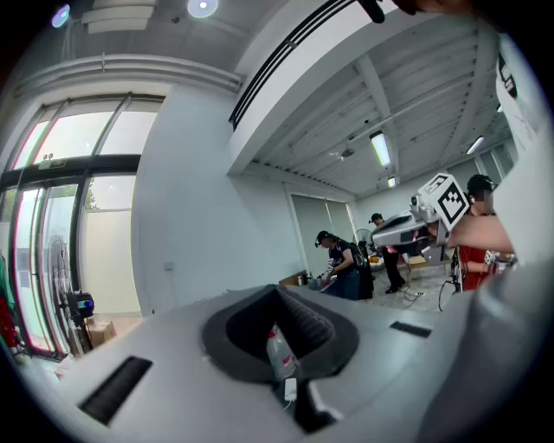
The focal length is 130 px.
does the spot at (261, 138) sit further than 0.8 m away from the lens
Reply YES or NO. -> YES.
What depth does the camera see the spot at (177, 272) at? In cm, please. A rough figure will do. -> ~109 cm.
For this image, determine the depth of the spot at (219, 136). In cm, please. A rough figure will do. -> ~182 cm.
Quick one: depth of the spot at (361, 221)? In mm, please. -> ~4519 mm.
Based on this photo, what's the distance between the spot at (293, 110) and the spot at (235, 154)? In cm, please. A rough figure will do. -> ~90 cm.
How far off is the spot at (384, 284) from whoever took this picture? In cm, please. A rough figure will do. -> ~233 cm.
